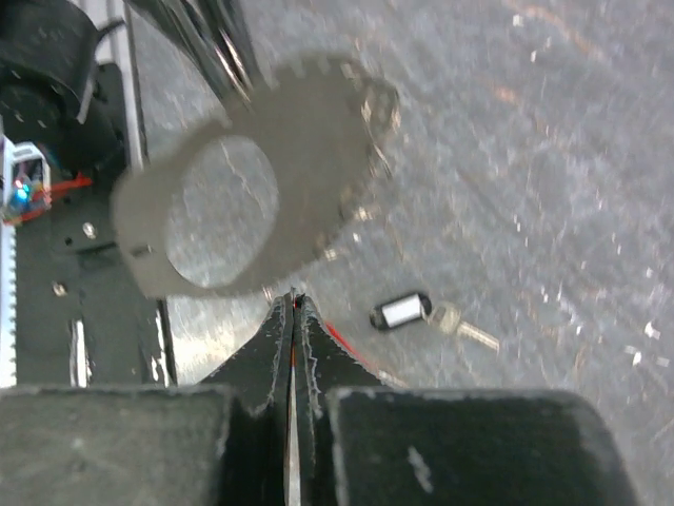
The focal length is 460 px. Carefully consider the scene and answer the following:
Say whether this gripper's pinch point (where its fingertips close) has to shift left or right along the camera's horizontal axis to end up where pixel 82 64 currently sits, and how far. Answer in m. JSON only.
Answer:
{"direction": "left", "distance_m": 0.159}

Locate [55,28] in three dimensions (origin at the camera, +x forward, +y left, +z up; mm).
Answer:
(280, 183, 146)

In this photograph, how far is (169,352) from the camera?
337 mm

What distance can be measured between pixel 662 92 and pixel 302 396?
499 mm

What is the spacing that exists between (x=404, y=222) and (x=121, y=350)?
245 mm

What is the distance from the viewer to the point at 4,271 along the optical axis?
354 millimetres

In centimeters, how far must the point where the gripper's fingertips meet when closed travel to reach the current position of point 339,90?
7.6

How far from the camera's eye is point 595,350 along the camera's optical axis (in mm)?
346

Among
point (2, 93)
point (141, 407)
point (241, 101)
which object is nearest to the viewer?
point (141, 407)

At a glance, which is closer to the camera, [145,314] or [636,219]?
[145,314]

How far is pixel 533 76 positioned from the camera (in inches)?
17.32

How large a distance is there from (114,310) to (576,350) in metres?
0.350

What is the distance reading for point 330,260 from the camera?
0.367 meters

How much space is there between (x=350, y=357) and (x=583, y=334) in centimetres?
31.4

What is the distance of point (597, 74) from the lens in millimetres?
441

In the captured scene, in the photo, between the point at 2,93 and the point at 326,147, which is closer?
the point at 326,147

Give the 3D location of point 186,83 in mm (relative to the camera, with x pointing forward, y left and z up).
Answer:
(432, 147, 165)

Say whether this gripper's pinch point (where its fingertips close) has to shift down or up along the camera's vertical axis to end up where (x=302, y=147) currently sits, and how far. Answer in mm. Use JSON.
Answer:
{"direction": "up", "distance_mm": 56}

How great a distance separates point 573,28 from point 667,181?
0.581ft

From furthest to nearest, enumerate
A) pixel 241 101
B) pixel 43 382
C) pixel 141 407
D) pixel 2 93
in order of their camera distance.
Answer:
pixel 43 382
pixel 2 93
pixel 241 101
pixel 141 407

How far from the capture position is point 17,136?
30.7cm

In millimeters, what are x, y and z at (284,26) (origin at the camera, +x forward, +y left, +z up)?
(461, 54, 231)

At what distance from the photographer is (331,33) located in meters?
0.458

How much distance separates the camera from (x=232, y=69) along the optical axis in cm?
13.6

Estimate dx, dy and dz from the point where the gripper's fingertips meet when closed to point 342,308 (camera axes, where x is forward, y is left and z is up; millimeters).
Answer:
(204, -18, -25)

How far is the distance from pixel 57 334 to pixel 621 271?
0.440 meters
